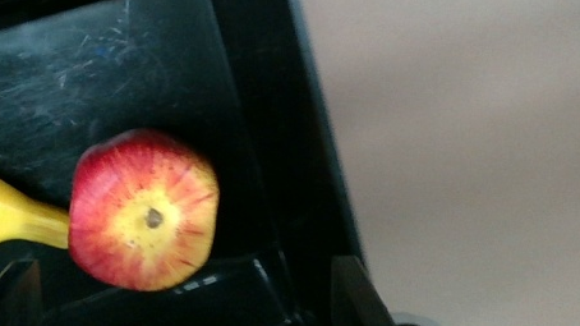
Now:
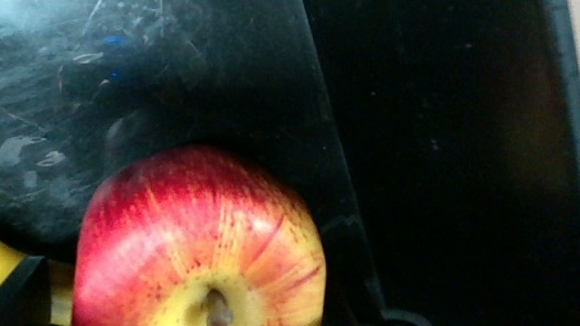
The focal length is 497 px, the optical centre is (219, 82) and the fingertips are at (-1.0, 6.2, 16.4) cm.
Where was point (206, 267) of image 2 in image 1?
[146, 190]
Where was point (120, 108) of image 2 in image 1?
[100, 105]
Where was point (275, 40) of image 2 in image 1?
[203, 62]
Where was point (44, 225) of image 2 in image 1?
[46, 182]
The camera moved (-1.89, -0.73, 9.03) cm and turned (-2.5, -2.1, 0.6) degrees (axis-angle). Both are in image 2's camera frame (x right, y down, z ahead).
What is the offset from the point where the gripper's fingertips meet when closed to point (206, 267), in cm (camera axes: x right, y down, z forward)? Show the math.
In image 1: (146, 190)
Lens distortion: small
With the camera's turn undone = (146, 190) rotated by (2.5, 2.1, -0.6) degrees = (166, 168)
Parallax in y = 168 - 267 = -99 px
Pixels from centre = 168 - 82 = 86 px
Depth = (focal length * move down - pixels from centre * move ahead) / parallax = (497 * (-0.73) - 86 * 9.03) / (-99) = (-362.81 - 776.58) / (-99) = -1139.39 / (-99) = 11.5 cm
Right of the camera = (x - centre x) * depth / focal length = (206 - 219) * 11.5 / 497 = -0.3 cm
Down from the camera = (y - centre y) * depth / focal length = (267 - 82) * 11.5 / 497 = 4.3 cm
From the fingertips = (right, down, depth) - fingertips = (-0.3, 4.3, 11.5) - (-1.0, 6.2, 16.4) = (0.7, -1.9, -4.9) cm
Between the fingers? no
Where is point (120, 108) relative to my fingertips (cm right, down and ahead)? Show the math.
In image 1: (100, 105)
Lens distortion: small
With the camera's turn undone = (100, 105) rotated by (2.5, 2.1, -0.6) degrees = (119, 84)
Parallax in y = 84 - 108 = -24 px
Pixels from centre = 84 - 82 = 2 px
Depth = (focal length * move down - pixels from centre * move ahead) / parallax = (497 * (-0.73) - 2 * 9.03) / (-24) = (-362.81 - 18.06) / (-24) = -380.87 / (-24) = 15.9 cm
Right of the camera = (x - centre x) * depth / focal length = (120 - 219) * 15.9 / 497 = -3.2 cm
Down from the camera = (y - centre y) * depth / focal length = (108 - 82) * 15.9 / 497 = 0.8 cm
From the fingertips = (right, down, depth) - fingertips = (-3.2, 0.8, 15.9) - (-1.0, 6.2, 16.4) = (-2.2, -5.4, -0.5) cm
Between the fingers? no
